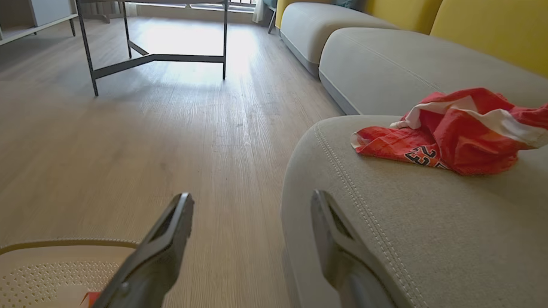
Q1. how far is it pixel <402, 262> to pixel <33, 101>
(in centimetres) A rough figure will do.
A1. 159

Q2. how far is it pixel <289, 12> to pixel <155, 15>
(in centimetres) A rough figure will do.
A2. 186

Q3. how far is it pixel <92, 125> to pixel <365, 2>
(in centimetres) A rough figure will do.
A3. 221

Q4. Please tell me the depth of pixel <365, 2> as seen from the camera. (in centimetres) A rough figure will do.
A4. 241

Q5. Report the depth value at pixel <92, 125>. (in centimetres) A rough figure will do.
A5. 112

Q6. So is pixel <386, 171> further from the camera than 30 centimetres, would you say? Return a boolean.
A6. true

